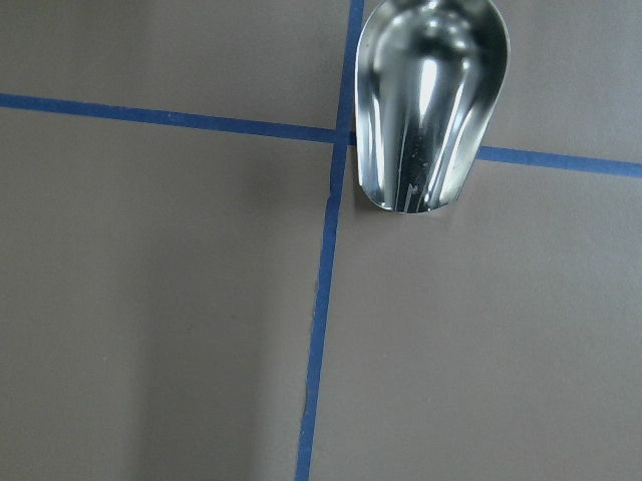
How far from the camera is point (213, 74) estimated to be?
33.7 cm

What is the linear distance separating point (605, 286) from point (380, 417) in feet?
0.619

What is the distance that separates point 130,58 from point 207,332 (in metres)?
0.207

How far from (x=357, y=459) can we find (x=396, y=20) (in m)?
0.305

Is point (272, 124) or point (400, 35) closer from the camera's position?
point (400, 35)

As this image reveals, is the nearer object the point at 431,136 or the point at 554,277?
the point at 431,136

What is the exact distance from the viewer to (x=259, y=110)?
1.106ft

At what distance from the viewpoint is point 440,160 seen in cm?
31.5

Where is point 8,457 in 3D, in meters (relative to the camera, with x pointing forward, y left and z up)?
(0.337, 0.229, -0.160)

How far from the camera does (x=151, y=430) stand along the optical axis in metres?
0.336

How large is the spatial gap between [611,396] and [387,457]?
0.168 metres

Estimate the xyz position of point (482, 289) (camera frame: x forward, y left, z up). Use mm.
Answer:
(336, -116, -36)

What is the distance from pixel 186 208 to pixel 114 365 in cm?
12.5

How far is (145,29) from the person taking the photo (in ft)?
1.109

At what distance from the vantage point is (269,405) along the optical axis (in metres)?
0.336

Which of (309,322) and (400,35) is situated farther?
(309,322)

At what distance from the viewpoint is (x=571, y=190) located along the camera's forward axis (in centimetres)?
33.5

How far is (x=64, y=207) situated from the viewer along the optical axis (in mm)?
337

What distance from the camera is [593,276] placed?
0.336m

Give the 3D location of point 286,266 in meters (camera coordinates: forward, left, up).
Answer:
(0.336, 0.026, -0.020)

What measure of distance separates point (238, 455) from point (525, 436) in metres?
0.208
